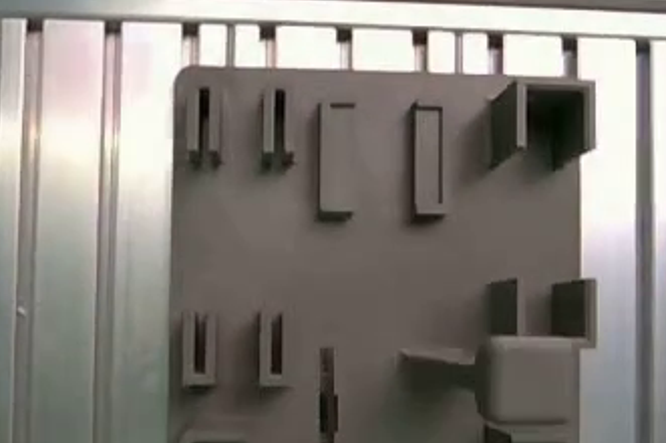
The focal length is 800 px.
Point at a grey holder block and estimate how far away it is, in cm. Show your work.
Location: (538, 113)
Edges: (489, 123), (592, 123)
Span in pixels = 592 - 489 = 103 px
Actual span ~ 4.9 cm
Distance = focal length * actual span / span in pixels = 800 * 4.9 / 103 = 38.1 cm
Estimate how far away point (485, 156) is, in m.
0.405
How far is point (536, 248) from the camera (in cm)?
40.5
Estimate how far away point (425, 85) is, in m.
0.405
